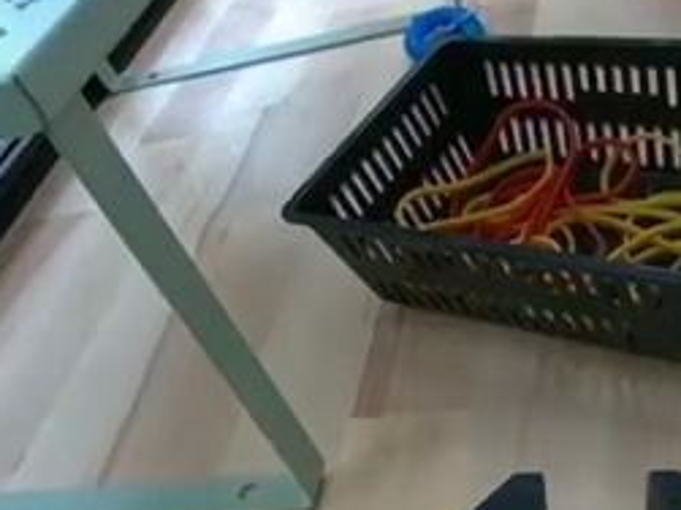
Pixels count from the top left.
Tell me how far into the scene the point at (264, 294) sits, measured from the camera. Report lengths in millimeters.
371 millimeters
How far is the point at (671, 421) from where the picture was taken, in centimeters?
24.4 centimeters
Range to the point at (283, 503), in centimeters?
28.0 centimeters
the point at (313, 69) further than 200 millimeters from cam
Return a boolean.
true
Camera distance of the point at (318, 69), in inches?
20.1 inches
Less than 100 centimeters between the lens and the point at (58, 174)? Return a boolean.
true
